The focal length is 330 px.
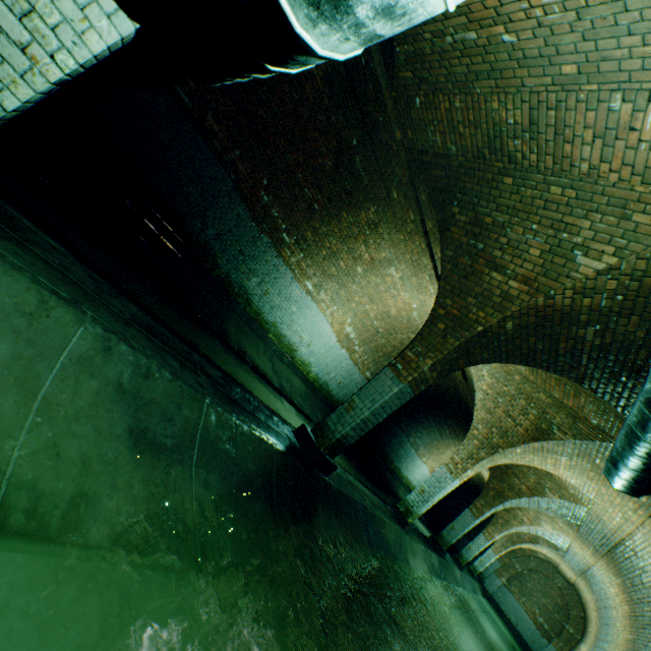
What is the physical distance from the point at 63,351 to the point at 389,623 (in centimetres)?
545

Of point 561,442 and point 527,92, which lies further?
point 561,442

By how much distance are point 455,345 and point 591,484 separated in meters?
6.61

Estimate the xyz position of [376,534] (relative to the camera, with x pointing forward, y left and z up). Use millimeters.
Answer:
(6234, -984, -4004)

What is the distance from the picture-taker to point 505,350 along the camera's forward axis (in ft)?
16.4

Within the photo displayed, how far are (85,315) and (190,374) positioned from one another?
1.11 metres

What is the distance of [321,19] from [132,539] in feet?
8.66

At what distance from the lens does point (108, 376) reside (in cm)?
229

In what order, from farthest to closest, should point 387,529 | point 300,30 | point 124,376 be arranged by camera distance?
point 387,529 → point 124,376 → point 300,30

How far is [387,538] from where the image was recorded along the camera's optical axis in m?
6.72

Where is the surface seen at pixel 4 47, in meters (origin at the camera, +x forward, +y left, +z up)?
(1.64, 1.62, 1.40)

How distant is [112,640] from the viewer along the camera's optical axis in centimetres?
154

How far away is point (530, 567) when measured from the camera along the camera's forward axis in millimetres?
20984

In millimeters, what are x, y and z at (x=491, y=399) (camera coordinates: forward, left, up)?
(8344, -4263, -1890)

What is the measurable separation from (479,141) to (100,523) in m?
5.23

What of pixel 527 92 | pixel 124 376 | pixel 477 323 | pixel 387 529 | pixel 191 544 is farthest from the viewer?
pixel 387 529

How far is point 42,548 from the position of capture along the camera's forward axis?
1.50 meters

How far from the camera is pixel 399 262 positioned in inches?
339

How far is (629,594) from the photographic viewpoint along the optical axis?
9.91 metres

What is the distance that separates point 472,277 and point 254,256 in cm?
521

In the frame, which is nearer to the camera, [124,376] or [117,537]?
[117,537]

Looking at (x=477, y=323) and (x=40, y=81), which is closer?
(x=40, y=81)

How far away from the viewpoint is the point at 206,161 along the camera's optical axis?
660 centimetres
